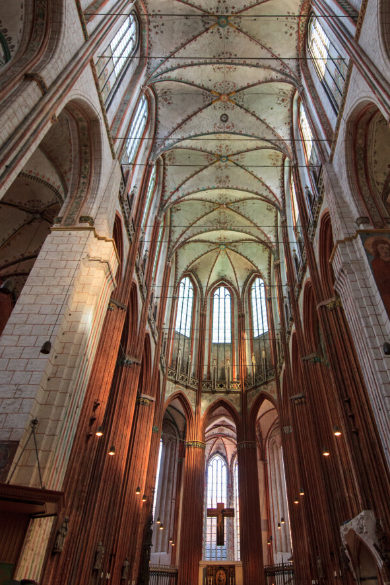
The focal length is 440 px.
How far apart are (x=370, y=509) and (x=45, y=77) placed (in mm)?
11190

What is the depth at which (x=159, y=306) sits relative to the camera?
901 inches

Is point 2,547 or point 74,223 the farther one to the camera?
point 74,223

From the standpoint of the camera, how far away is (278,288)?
73.1 feet

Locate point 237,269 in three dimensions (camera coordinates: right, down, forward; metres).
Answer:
(2.83, -1.55, 28.37)

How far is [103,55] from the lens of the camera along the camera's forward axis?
38.9ft

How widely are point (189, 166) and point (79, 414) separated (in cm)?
1471

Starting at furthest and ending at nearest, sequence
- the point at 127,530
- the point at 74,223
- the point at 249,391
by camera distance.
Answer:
the point at 249,391 → the point at 127,530 → the point at 74,223

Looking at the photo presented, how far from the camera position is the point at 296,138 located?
1742 cm

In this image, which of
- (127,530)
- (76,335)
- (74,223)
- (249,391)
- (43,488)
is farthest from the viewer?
(249,391)

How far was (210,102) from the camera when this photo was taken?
59.6ft

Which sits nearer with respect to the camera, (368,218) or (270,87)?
(368,218)

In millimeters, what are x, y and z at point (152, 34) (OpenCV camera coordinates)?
(-1616, -9637, 15492)

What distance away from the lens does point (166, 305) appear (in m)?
25.5

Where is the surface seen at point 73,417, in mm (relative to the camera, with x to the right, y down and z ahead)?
(-2260, 2306, 8727)

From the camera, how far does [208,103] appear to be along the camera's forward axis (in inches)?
718

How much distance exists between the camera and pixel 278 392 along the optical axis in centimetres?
2275

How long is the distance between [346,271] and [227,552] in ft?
79.6

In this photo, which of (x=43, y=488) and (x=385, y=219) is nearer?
(x=43, y=488)

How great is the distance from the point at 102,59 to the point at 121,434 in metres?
11.7

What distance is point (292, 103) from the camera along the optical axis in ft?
57.6

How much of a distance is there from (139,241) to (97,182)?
199 inches

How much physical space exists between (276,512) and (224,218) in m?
17.8
